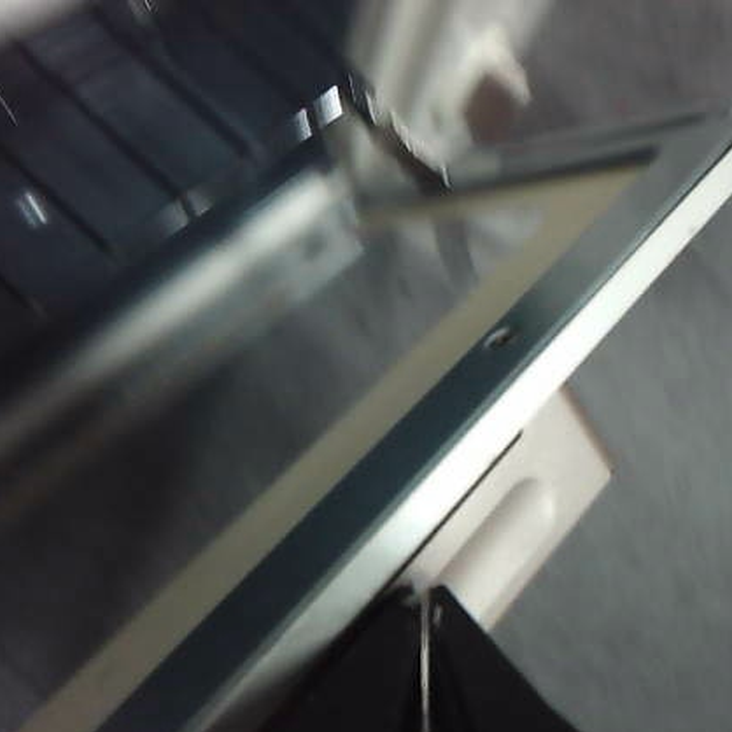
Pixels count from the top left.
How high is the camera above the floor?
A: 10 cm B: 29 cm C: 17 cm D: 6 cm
B
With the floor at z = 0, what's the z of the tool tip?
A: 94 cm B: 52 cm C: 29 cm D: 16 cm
D
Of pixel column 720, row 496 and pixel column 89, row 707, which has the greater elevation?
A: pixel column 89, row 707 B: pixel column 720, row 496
A
